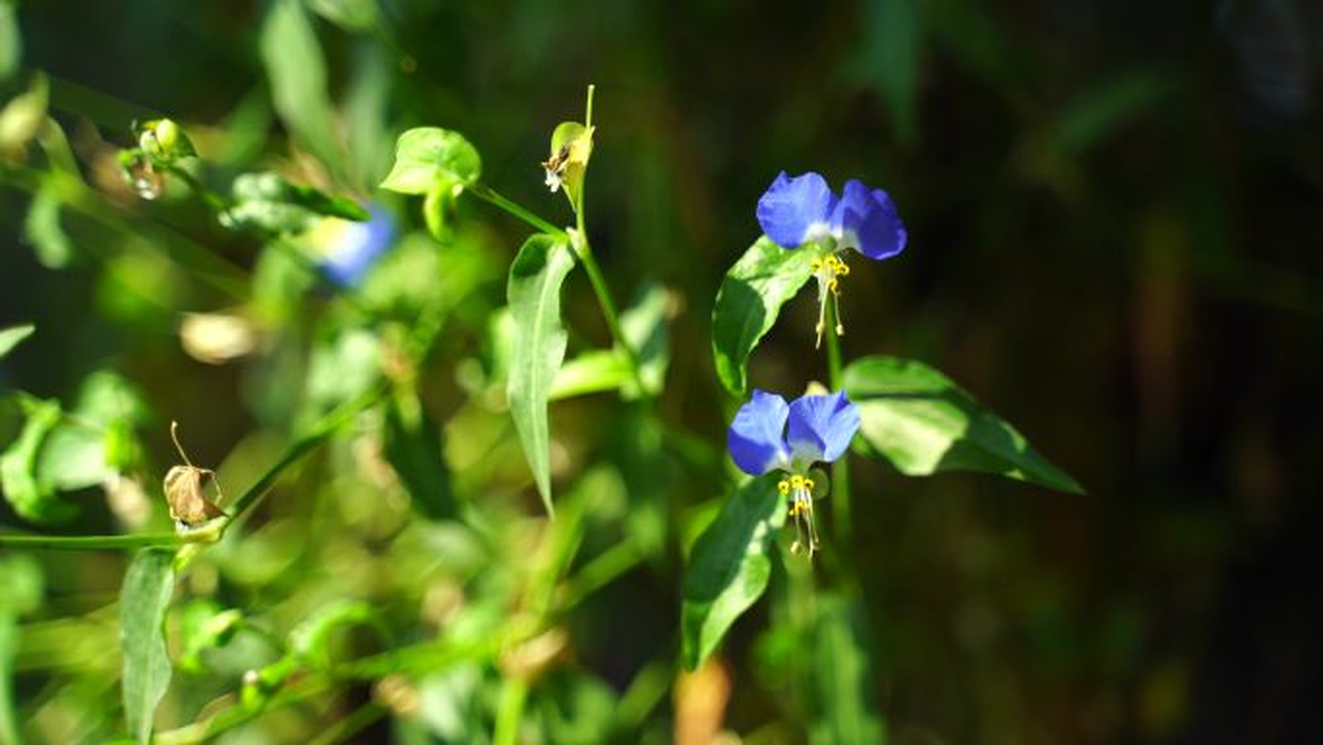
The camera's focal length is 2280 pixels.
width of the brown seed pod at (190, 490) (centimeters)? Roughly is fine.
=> 1 cm
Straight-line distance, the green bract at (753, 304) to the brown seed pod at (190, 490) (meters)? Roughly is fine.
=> 0.10 m
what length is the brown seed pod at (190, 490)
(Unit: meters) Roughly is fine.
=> 0.02 m
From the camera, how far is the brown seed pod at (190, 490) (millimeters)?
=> 404 mm
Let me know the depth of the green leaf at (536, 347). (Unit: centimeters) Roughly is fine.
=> 39 cm
